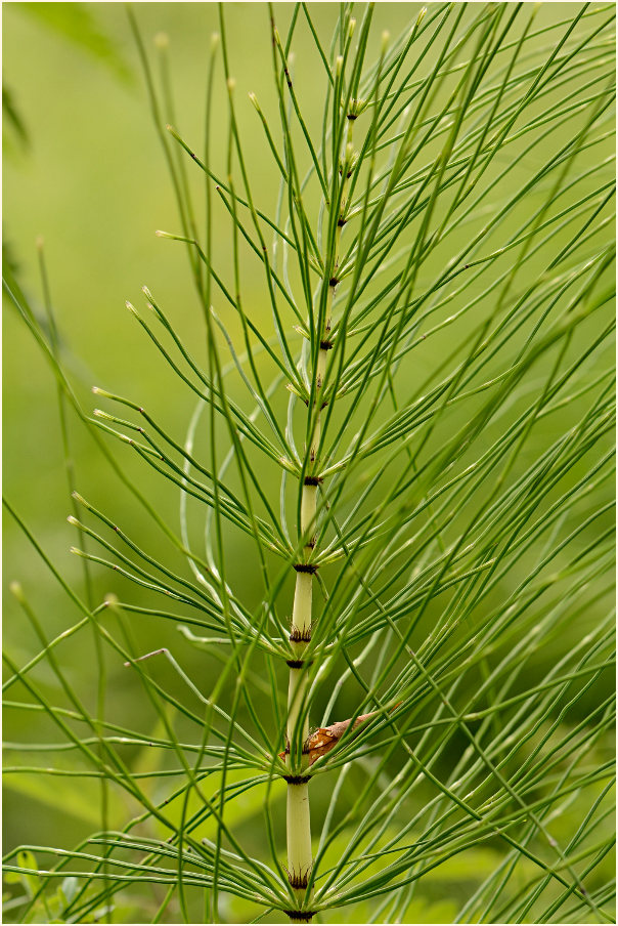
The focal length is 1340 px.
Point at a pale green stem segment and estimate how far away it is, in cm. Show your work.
Location: (305, 620)
Edges: (299, 921), (348, 128)
Size in pixels = sqrt((348 - 299)^2 + (921 - 128)^2) = 795 px
True size ≈ 29.0 cm
Distance = focal length * true size / size in pixels = 1340 * 29.0 / 795 = 48.9 cm
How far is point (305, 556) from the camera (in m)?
0.50
